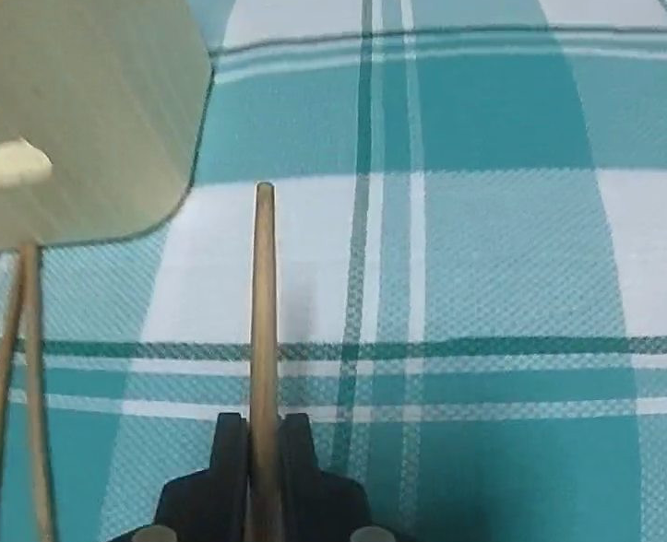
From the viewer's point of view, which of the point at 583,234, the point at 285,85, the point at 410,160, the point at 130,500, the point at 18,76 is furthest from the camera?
the point at 285,85

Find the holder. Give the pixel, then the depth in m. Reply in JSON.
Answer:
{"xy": [29, 65], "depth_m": 0.146}

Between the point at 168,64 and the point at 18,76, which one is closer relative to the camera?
the point at 18,76

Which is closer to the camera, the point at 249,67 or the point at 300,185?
the point at 300,185

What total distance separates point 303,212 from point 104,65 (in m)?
0.094

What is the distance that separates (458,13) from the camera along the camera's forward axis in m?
0.274

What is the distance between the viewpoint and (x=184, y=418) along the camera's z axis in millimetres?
185

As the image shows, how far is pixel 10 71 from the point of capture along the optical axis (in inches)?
5.74

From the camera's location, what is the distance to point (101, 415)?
0.617ft

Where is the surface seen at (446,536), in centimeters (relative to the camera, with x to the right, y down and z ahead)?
(3.6, 7.8, 15.4)

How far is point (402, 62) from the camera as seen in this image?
0.849 feet

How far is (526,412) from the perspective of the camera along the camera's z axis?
170 mm

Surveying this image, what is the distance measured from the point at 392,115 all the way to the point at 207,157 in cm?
8.4

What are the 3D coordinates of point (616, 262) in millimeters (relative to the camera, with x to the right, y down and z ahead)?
(105, -3, 191)

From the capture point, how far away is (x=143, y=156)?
0.202 meters

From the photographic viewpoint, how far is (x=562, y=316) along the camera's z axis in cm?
18.4

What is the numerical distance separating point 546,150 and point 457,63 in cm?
6.6

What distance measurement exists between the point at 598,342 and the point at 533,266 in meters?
0.036

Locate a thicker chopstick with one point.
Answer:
(265, 305)
